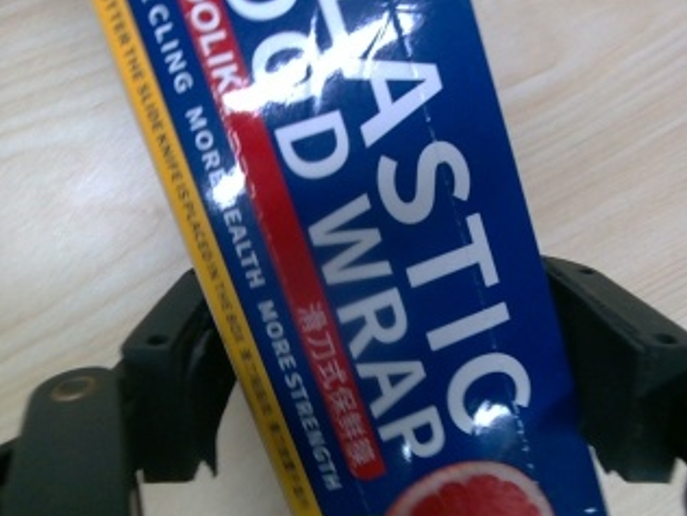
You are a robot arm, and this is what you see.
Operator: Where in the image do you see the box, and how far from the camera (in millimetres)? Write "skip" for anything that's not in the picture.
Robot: (368, 249), 68 mm
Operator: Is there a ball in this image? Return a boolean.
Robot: false
